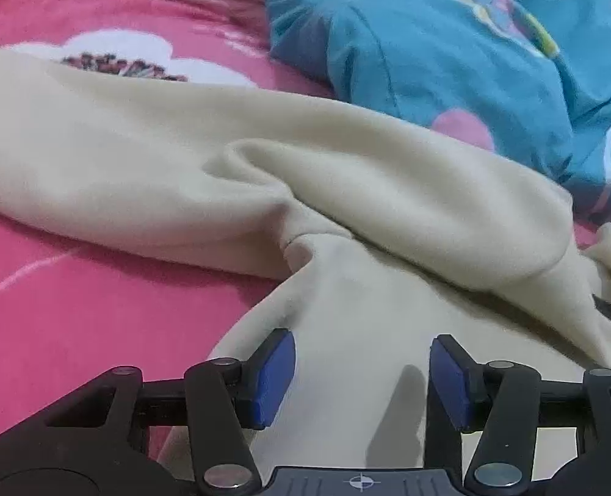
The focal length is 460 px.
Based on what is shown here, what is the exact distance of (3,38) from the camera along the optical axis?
320 mm

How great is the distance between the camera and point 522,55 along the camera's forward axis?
13.21 inches

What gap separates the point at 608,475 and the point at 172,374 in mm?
134

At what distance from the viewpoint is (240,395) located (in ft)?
0.343

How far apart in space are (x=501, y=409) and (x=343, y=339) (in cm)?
8.6

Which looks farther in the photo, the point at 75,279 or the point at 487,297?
the point at 487,297

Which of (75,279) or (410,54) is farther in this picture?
(410,54)

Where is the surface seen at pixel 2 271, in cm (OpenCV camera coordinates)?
(-12.1, 1.0, 15.2)

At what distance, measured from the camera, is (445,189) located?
0.203 meters

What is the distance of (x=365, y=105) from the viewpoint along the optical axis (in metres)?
0.322

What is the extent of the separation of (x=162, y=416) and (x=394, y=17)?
336 millimetres

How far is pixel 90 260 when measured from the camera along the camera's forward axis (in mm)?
177

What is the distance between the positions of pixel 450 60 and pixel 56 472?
348mm

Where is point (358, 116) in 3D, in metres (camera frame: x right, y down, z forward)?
(0.025, -0.064, 0.215)

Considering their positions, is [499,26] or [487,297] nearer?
[487,297]

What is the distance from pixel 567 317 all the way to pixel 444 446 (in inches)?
3.90

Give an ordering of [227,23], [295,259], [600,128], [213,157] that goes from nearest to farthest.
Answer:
[295,259] < [213,157] < [600,128] < [227,23]

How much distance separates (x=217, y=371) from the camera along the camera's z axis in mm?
105

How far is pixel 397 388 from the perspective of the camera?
6.13 inches

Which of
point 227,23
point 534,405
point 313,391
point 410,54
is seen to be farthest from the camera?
point 227,23

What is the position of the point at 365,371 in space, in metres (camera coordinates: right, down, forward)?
(0.021, 0.044, 0.157)

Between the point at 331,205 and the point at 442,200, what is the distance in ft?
0.168

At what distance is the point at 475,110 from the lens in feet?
1.061
